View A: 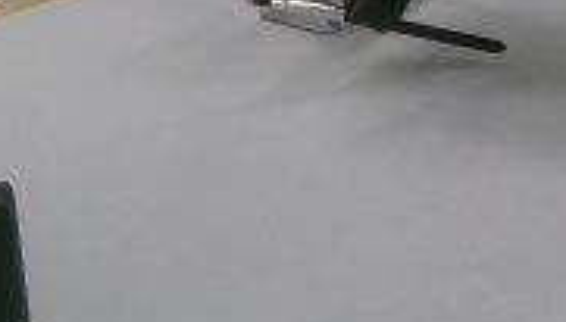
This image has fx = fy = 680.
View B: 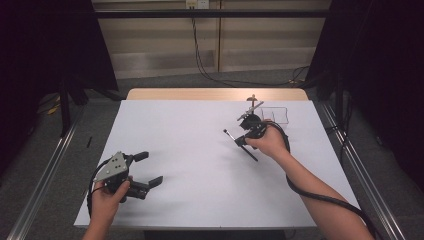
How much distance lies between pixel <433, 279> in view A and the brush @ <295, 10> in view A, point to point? 25 cm
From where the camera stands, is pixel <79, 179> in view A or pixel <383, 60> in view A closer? pixel <79, 179> in view A
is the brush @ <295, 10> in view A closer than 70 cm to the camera yes
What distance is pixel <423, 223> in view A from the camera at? 27 cm
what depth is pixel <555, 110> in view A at 35 cm
